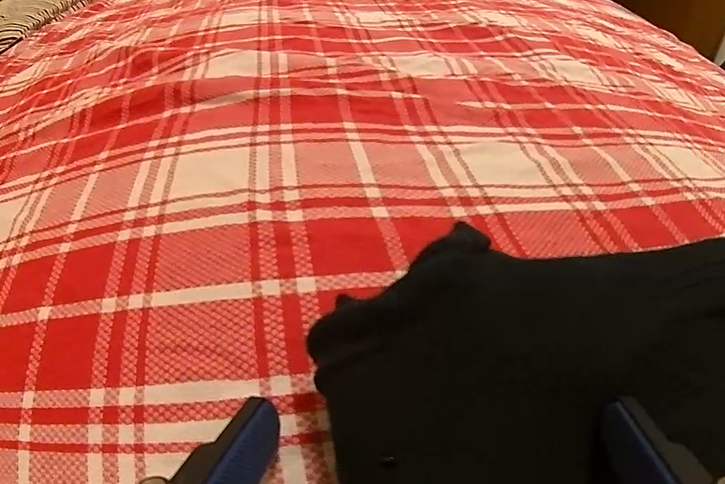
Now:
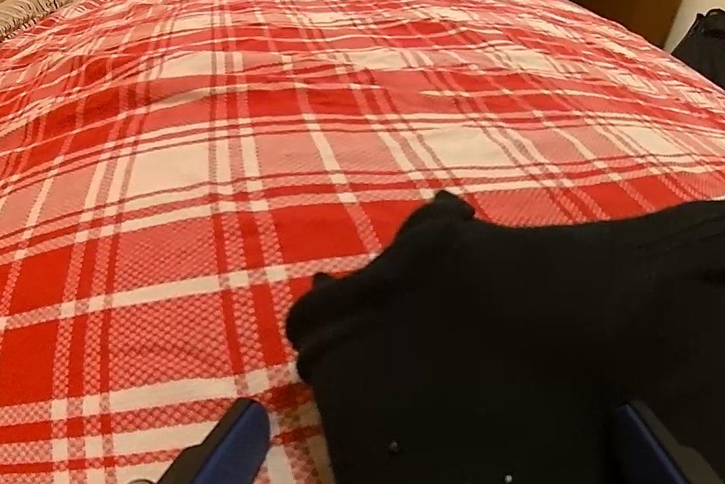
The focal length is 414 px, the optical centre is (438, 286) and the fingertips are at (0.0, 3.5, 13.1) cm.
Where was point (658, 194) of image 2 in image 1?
[690, 221]
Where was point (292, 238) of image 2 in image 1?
[323, 250]
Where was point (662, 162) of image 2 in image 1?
[698, 187]
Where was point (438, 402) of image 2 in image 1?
[441, 424]
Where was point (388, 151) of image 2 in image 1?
[424, 165]
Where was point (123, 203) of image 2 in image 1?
[165, 204]
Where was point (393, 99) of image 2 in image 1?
[433, 109]
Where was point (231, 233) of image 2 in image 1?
[266, 242]
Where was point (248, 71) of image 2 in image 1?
[293, 73]
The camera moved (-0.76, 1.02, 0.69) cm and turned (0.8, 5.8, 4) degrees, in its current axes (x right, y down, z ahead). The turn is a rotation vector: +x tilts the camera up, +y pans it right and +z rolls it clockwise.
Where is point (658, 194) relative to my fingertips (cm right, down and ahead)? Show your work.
Same point in image 1: (690, 221)
Lens distortion: too large to triangulate
Depth by eye ≈ 22.9 cm
Right of the camera ≈ 13.9 cm
Down from the camera ≈ -5.8 cm
From the fingertips = (right, down, depth) - fingertips = (13.9, -5.8, 22.9) - (0.0, 3.5, 13.1) = (13.9, -9.3, 9.8) cm
Between the fingers? no
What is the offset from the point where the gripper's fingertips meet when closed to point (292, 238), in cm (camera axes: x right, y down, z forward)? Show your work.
Same point in image 1: (323, 250)
Lens distortion: too large to triangulate
Depth by eye ≈ 15.3 cm
Right of the camera ≈ -5.7 cm
Down from the camera ≈ -1.9 cm
From the fingertips = (right, down, depth) - fingertips = (-5.7, -1.9, 15.3) - (0.0, 3.5, 13.1) = (-5.7, -5.4, 2.2) cm
Between the fingers? no
